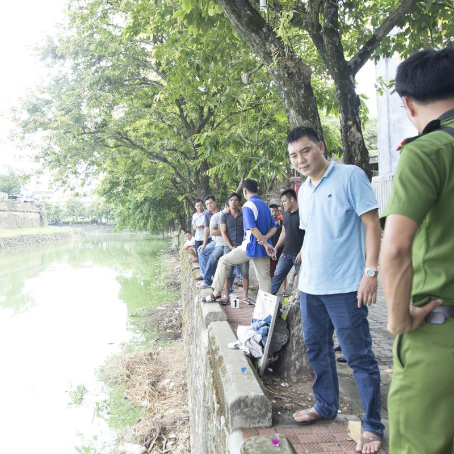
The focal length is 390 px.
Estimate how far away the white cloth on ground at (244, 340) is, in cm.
331.2
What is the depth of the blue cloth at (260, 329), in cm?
337.3
